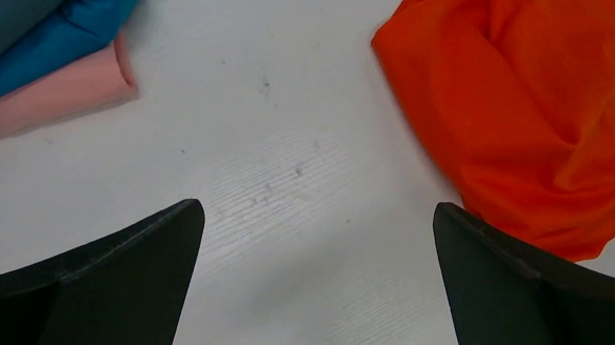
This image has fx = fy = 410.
To avoid the bright blue shirt at pixel (90, 15), the gripper should sidestep right.
the on-screen vertical direction for getting the pale pink shirt at pixel (74, 94) to the bright blue shirt at pixel (90, 15) is up
Relative to the pale pink shirt at pixel (74, 94), the gripper is on the right.
